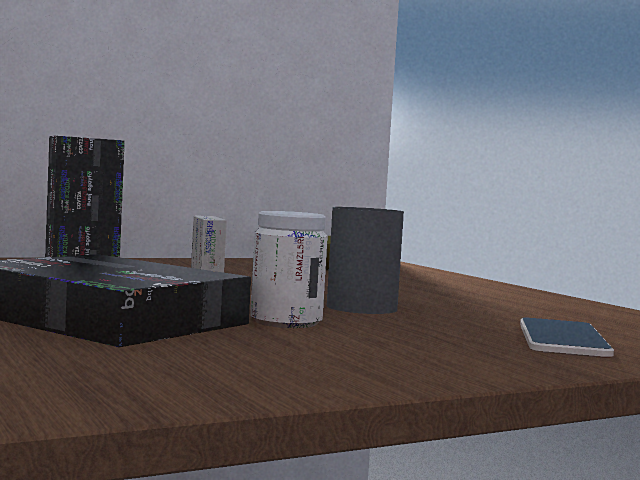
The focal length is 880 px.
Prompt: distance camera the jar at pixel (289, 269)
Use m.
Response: 0.812 meters, roughly.

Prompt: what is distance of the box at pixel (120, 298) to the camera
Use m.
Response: About 0.691 meters from the camera.

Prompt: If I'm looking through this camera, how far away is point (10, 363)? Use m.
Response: The depth is 0.621 meters.

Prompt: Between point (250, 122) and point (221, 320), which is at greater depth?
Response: Point (250, 122) is more distant.

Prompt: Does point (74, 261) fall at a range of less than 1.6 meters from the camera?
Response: yes

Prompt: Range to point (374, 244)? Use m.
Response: 0.929 meters from the camera.

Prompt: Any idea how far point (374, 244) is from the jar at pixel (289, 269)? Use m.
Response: About 0.147 meters apart.

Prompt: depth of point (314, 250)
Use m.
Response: The depth is 0.819 meters.

